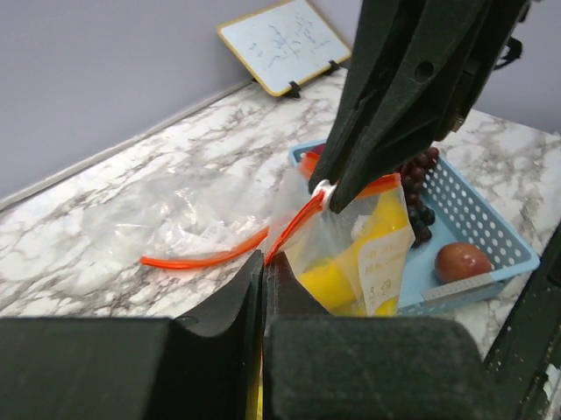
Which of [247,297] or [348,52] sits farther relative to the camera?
[348,52]

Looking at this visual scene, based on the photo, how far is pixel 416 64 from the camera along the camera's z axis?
6.01 inches

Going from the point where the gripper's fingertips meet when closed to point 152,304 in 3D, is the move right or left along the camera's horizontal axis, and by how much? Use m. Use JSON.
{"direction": "left", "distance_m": 0.167}

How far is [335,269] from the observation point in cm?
19.6

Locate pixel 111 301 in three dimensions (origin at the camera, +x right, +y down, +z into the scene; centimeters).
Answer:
(-23.1, 11.6, 45.7)

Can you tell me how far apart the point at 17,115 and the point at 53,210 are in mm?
171

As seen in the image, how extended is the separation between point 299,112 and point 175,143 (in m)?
0.274

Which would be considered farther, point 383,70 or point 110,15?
point 110,15

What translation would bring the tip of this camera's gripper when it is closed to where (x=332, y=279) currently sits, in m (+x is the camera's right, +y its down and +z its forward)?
(0.035, 0.018, 0.045)

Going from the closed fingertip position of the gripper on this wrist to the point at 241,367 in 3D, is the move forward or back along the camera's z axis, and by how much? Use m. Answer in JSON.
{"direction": "back", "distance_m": 0.092}

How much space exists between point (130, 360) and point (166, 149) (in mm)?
717

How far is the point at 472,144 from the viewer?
64.2 centimetres

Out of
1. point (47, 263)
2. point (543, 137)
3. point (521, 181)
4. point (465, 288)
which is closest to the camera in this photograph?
point (465, 288)

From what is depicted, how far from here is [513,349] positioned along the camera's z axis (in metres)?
0.383

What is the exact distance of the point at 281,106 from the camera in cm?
78.3

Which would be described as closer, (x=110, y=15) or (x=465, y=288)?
(x=465, y=288)

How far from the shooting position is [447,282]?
1.376ft

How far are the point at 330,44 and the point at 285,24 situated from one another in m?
0.126

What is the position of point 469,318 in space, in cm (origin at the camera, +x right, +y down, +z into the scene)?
(22.4, 12.6, 41.1)

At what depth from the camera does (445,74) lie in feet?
0.544

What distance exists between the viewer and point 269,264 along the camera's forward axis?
0.402 ft

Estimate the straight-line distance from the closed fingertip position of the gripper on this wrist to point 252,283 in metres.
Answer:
0.047

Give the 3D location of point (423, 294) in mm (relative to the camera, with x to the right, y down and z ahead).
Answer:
(142, 81, 347)

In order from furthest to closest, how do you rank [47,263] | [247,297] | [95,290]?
[47,263], [95,290], [247,297]

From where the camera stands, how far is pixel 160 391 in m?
0.031

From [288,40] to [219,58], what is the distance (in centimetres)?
17.4

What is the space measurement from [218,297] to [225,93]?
0.829 m
